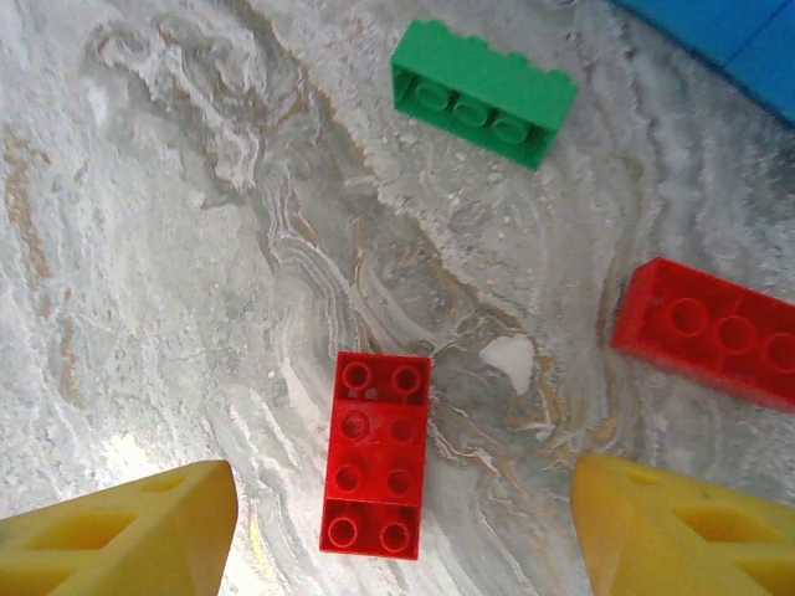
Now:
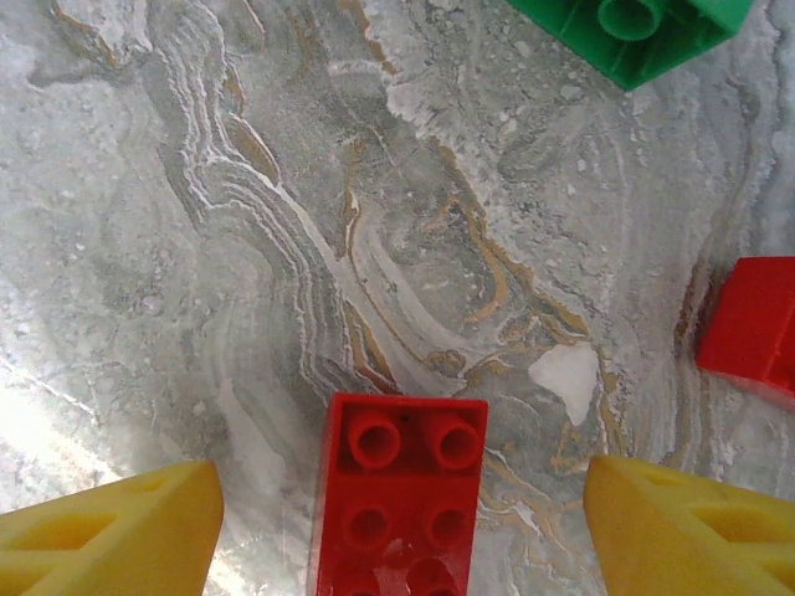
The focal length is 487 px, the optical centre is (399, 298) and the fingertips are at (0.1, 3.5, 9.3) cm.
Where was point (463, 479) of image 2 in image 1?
[415, 406]
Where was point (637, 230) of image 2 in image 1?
[554, 257]
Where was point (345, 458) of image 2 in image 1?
[342, 390]
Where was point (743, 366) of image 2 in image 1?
[629, 338]
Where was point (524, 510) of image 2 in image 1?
[485, 456]
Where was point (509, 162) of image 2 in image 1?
[456, 222]
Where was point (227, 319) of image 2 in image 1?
[288, 322]
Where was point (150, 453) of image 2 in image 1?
[245, 400]
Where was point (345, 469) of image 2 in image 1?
[342, 397]
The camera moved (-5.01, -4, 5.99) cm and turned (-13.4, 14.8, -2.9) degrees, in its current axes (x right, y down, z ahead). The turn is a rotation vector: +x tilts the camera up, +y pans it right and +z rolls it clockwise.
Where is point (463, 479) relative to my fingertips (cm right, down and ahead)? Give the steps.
Match in image 1: (415, 406)
Lens distortion: small
With the camera's turn undone = (415, 406) rotated by (13.4, -14.8, 2.9) degrees = (285, 289)
Disparity in y = 289 - 479 = -190 px
Pixels from centre = 289 - 298 = -9 px
Depth = (focal length * move down - pixels from centre * move ahead) / disparity = (487 * (-4) - (-9) * 5.99) / (-190) = (-1948 - (-53.91)) / (-190) = -1894.09 / (-190) = 10.0 cm
Right of the camera = (x - centre x) * depth / focal length = (463 - 399) * 10.0 / 487 = 1.3 cm
Down from the camera = (y - centre y) * depth / focal length = (479 - 298) * 10.0 / 487 = 3.7 cm
Offset = (right, down, depth) - fingertips = (1.3, 3.7, 10.0) - (0.1, 3.5, 9.3) = (1.2, 0.2, 0.7) cm
Would closing now pinch that exact spot? maybe
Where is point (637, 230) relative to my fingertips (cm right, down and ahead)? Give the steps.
Match in image 1: (554, 257)
Lens distortion: small
With the camera's turn undone = (554, 257) rotated by (13.4, -14.8, 2.9) degrees = (431, 147)
Disparity in x = 431 - 637 = -206 px
Pixels from centre = 431 - 399 = 32 px
Depth = (focal length * move right - pixels from centre * move ahead) / disparity = (487 * (-5.01) - 32 * 5.99) / (-206) = (-2439.87 - 191.68) / (-206) = -2631.55 / (-206) = 12.8 cm
Right of the camera = (x - centre x) * depth / focal length = (637 - 399) * 12.8 / 487 = 6.3 cm
Down from the camera = (y - centre y) * depth / focal length = (230 - 298) * 12.8 / 487 = -1.8 cm
Offset = (right, down, depth) - fingertips = (6.3, -1.8, 12.8) - (0.1, 3.5, 9.3) = (6.2, -5.3, 3.5) cm
Would closing now pinch that exact spot? no
